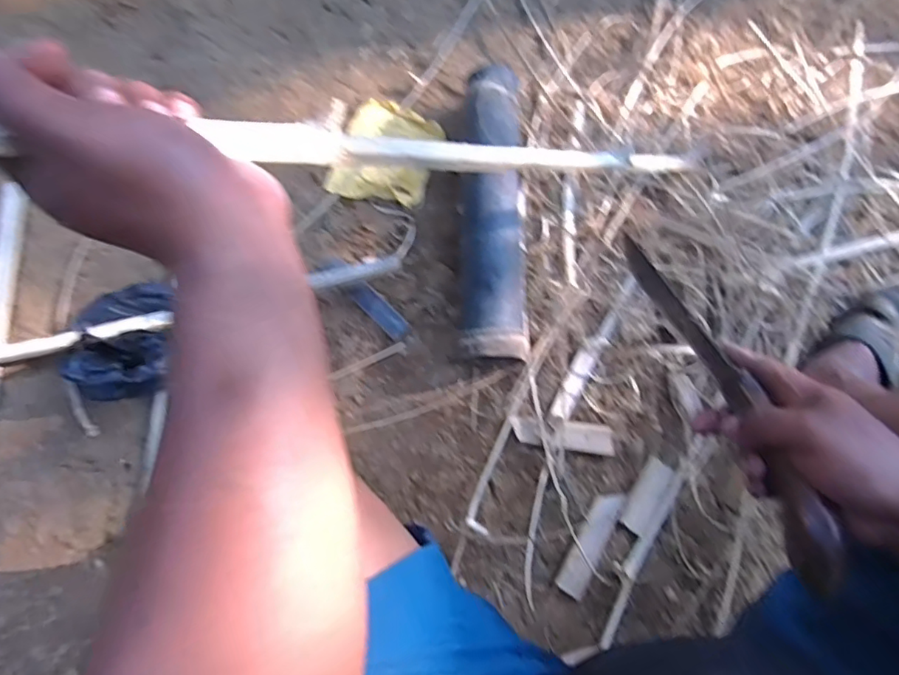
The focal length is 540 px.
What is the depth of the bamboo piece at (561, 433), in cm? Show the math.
Endpoints: (512, 427), (614, 442)
Real size ≈ 14.6 cm
Apparent size = sqrt((614 - 512)^2 + (442 - 427)^2) = 103 px
Depth = focal length * real size / apparent size = 540 * 14.6 / 103 = 76.5 cm
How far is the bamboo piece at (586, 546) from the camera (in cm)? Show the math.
Endpoints: (617, 493), (567, 595)
Real size ≈ 14.9 cm
Apparent size = sqrt((617 - 567)^2 + (595 - 493)^2) = 114 px
Depth = focal length * real size / apparent size = 540 * 14.9 / 114 = 70.6 cm
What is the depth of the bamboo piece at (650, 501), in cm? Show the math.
Endpoints: (663, 463), (628, 530)
Real size ≈ 10.4 cm
Apparent size = sqrt((663 - 628)^2 + (530 - 463)^2) = 76 px
Depth = focal length * real size / apparent size = 540 * 10.4 / 76 = 73.9 cm
